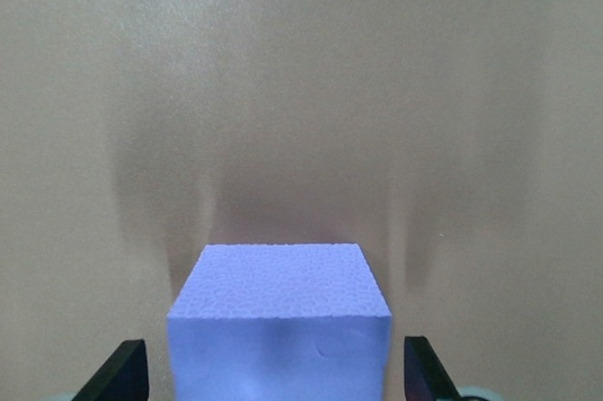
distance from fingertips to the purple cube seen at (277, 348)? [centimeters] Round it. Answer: Approx. 5 cm.
